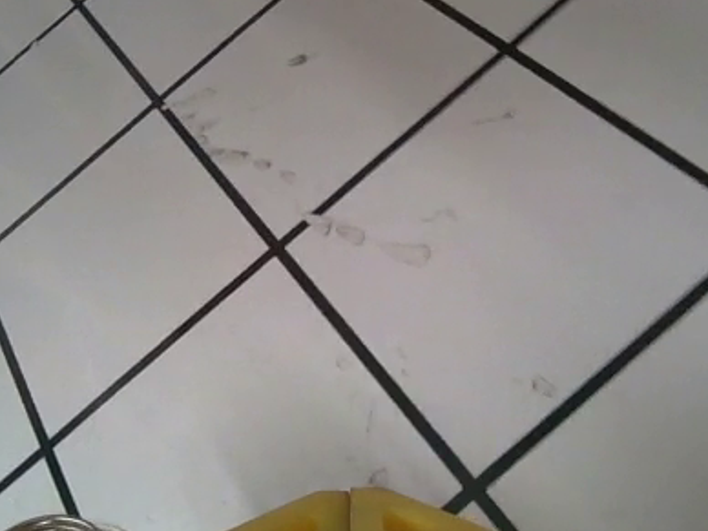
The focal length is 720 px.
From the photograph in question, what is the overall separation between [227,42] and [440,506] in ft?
0.670

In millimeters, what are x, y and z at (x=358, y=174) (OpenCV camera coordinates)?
(1, -30, 237)

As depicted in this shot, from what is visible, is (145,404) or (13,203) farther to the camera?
(13,203)

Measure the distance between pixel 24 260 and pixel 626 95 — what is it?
0.224m

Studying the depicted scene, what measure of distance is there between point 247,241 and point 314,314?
0.131 ft

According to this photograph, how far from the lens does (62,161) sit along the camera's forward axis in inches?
11.68

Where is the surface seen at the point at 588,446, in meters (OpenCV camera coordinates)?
(0.056, 0.043, 0.174)

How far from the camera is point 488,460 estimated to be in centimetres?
18.1

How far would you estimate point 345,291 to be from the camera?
0.218 meters

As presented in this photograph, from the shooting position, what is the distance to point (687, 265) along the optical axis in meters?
0.185

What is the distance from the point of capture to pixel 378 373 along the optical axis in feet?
0.663

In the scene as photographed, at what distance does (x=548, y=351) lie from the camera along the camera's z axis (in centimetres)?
18.8

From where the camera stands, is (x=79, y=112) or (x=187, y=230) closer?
(x=187, y=230)

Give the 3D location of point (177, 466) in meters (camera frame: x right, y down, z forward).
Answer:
(-0.052, 0.059, 0.212)

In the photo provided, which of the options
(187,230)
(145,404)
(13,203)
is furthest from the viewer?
(13,203)

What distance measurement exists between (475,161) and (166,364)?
116mm

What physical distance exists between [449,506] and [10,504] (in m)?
0.144

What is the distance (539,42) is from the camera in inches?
9.22

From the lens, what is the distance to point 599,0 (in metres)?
0.233

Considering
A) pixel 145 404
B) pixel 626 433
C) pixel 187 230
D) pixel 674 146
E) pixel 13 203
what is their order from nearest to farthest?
pixel 626 433 < pixel 674 146 < pixel 145 404 < pixel 187 230 < pixel 13 203

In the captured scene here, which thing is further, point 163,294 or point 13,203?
point 13,203

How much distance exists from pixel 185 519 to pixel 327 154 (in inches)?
4.88

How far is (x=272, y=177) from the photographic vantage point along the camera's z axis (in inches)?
9.84
